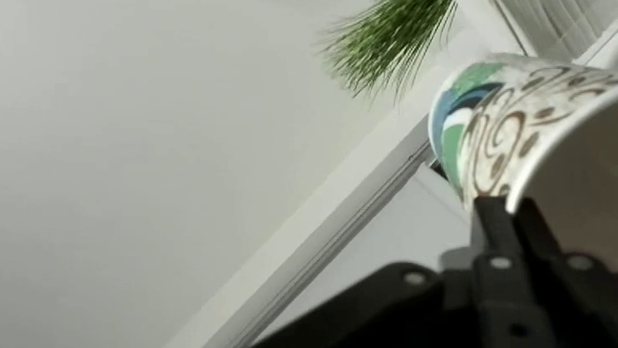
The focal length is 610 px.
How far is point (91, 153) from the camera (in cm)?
124.0
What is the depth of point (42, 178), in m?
1.220
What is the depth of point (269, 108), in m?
1.344
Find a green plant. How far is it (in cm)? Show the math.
Position in the image: (382, 39)
Edge pixels: (371, 6), (417, 70)
Size in pixels = √((417 − 371)² + (70 − 6)²) = 79 px
True size ≈ 12.5 cm
Distance from the camera = focal length × true size / size in pixels = 610 × 12.5 / 79 = 96.5 cm
